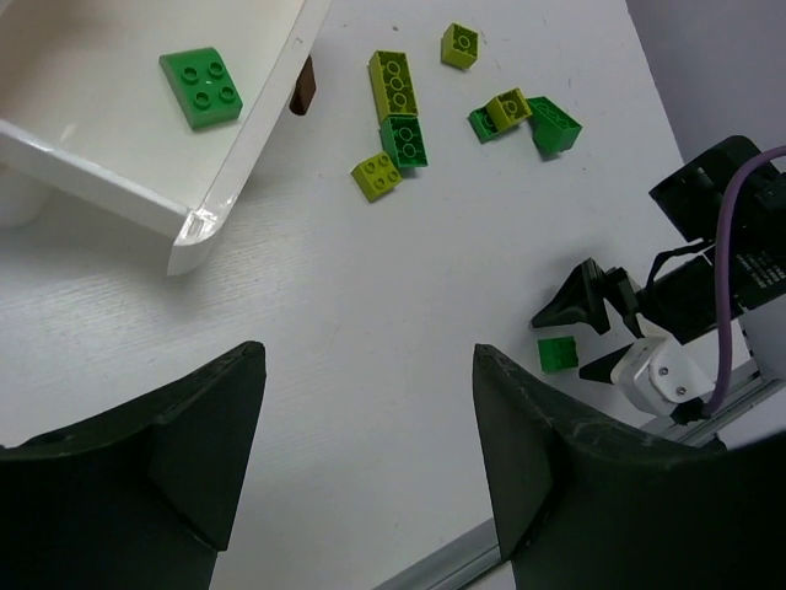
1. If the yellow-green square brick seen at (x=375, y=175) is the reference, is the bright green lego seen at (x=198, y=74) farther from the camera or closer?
Closer
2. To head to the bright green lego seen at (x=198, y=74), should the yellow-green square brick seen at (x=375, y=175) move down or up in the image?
Up
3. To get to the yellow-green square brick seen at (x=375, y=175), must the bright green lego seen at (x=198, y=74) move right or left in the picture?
Right
